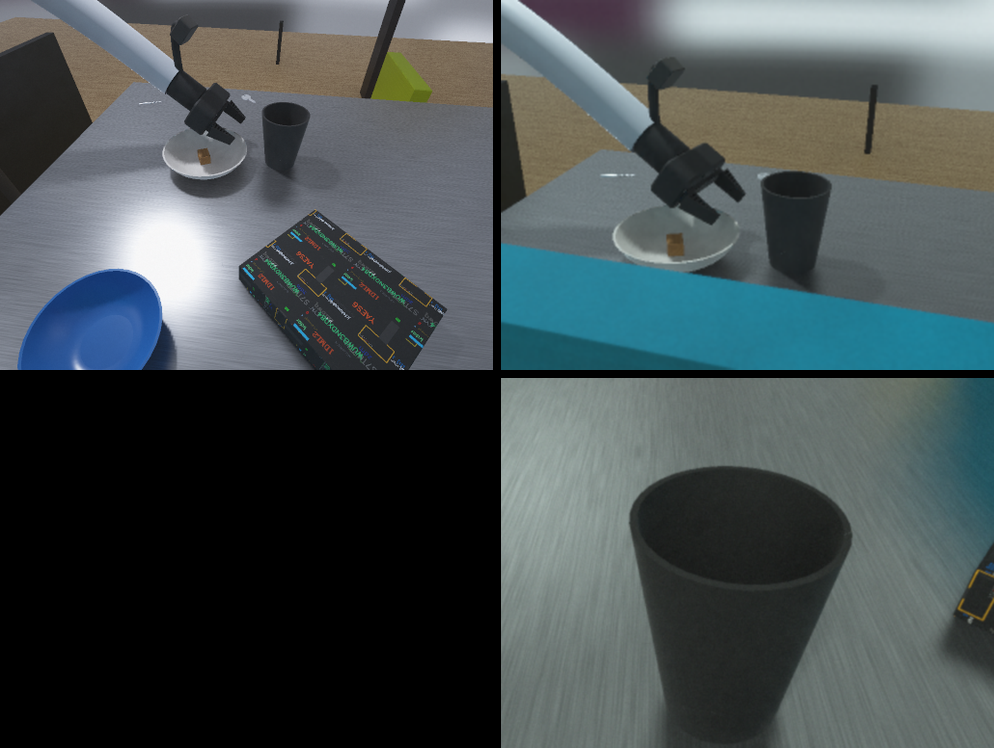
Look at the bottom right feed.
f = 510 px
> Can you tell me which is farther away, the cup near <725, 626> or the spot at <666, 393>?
the spot at <666, 393>
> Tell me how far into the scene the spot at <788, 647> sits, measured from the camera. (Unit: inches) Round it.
about 8 inches
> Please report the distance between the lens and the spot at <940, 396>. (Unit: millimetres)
about 684 millimetres
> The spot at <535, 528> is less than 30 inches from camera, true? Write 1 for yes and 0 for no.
1
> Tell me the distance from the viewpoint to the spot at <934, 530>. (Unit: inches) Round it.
about 16 inches
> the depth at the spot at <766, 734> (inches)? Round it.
about 10 inches
